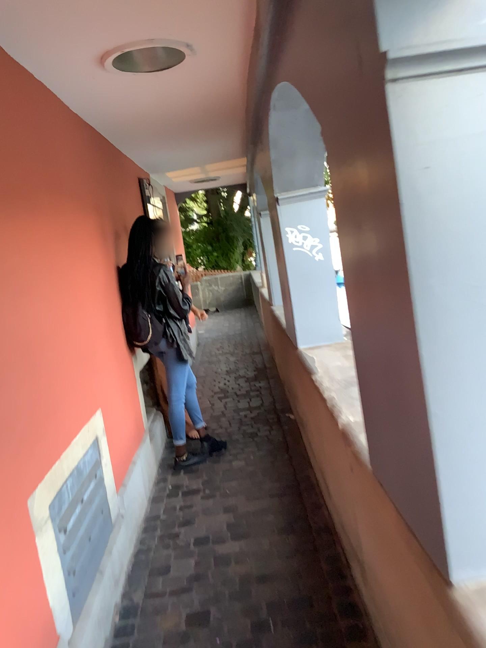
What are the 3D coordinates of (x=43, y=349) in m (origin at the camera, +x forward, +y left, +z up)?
(1.84, 0.68, -0.11)

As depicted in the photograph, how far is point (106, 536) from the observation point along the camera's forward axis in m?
2.27

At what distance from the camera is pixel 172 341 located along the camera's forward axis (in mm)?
3322

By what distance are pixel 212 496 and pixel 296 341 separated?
1.07 m

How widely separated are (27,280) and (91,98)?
1196 mm

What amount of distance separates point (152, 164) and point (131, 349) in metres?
2.07

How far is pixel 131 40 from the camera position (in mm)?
1981

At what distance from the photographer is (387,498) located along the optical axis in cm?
143

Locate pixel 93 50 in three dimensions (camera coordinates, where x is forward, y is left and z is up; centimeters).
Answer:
(202, 56, 100)

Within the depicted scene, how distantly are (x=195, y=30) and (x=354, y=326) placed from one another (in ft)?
4.35

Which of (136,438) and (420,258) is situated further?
(136,438)

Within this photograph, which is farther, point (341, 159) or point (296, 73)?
point (296, 73)

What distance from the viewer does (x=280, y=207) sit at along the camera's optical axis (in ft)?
10.3

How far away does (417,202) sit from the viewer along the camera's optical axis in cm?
90

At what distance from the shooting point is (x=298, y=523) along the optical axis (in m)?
2.68

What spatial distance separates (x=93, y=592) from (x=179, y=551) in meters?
0.62

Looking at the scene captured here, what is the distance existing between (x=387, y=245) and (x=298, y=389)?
8.30 ft

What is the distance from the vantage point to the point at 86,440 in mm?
2162

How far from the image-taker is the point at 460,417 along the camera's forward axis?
3.21 feet

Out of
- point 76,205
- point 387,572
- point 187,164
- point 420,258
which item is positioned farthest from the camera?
point 187,164

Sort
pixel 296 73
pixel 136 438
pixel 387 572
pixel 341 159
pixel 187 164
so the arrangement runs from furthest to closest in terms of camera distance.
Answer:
pixel 187 164 > pixel 136 438 > pixel 296 73 > pixel 387 572 > pixel 341 159

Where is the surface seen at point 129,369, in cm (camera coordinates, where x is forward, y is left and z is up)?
(321, 67, -31)

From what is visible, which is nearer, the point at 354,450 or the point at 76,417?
the point at 354,450
